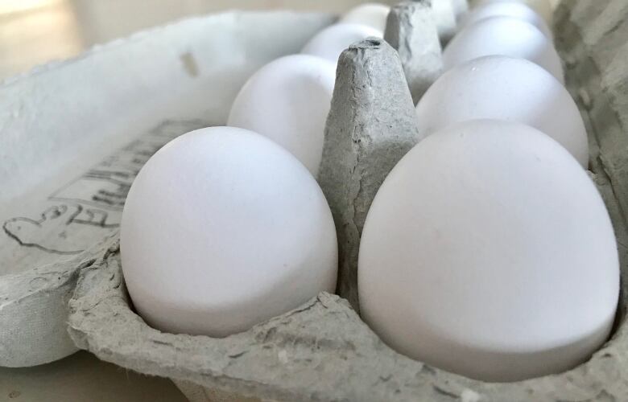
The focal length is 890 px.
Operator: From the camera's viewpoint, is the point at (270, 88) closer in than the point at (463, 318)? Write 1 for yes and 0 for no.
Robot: 0
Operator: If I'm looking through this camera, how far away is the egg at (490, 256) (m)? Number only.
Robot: 0.145
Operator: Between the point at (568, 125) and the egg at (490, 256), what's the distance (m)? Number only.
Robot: 0.062
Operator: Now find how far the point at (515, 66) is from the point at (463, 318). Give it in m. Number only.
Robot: 0.073
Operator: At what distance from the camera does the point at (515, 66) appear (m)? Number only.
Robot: 0.197
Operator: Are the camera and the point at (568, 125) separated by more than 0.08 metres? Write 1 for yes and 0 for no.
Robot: 1
